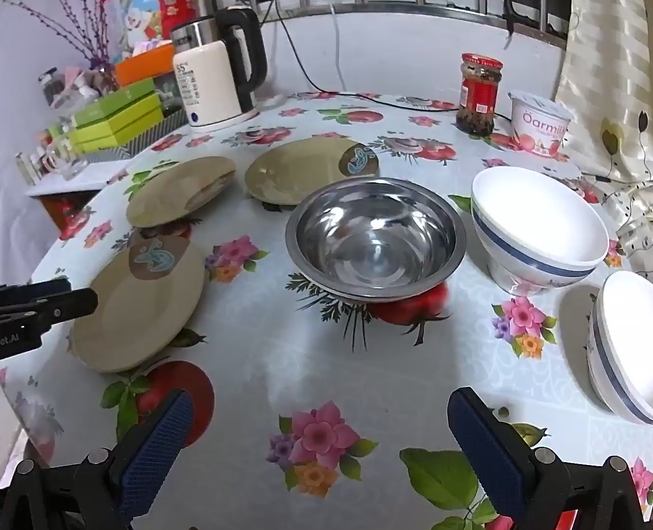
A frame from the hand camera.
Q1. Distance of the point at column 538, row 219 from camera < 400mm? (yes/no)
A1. Yes

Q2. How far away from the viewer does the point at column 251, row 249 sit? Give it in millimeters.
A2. About 267mm

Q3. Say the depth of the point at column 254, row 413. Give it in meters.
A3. About 0.167m

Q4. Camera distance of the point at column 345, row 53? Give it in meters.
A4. About 0.625m

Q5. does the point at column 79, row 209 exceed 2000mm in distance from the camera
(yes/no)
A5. No

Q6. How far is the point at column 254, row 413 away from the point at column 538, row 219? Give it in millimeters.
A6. About 256mm

